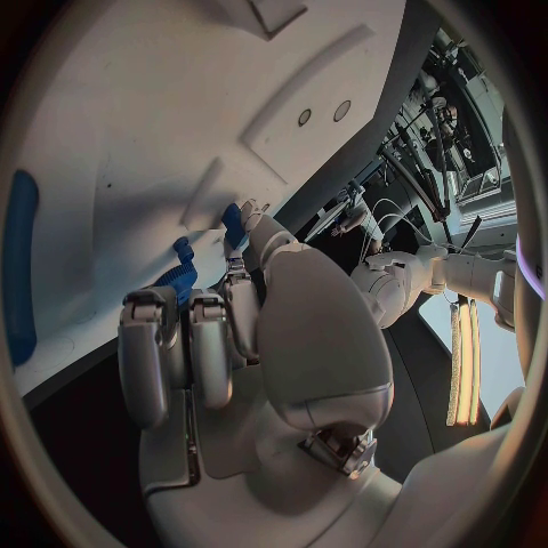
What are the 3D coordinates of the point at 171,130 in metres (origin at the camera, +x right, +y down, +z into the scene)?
(-0.044, -0.051, 0.049)

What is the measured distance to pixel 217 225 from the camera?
0.440ft

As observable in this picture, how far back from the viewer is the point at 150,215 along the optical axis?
0.246ft

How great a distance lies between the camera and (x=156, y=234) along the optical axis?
9.2cm

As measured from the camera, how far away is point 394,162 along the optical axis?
1.306ft

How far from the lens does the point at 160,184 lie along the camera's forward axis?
0.066 metres

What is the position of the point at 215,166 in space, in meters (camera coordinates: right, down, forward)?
(-0.034, -0.055, 0.085)

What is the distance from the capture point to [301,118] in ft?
0.284

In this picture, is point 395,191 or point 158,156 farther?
point 395,191

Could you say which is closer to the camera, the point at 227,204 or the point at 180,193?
the point at 180,193

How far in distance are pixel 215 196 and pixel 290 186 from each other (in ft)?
0.387

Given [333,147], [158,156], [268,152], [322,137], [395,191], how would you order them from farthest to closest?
1. [395,191]
2. [333,147]
3. [322,137]
4. [268,152]
5. [158,156]

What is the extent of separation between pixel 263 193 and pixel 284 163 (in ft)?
0.109

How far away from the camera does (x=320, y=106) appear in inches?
3.30

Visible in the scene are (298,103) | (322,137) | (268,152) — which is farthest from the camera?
(322,137)

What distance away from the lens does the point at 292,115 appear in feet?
0.264

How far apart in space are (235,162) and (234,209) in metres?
0.033

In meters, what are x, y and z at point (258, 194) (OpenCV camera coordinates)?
(-0.011, -0.062, 0.143)

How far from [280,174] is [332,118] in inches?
2.59

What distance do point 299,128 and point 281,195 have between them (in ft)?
0.305

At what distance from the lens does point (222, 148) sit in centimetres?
7.9

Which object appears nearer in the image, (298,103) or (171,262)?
(298,103)

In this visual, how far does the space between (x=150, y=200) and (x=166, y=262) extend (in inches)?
2.77
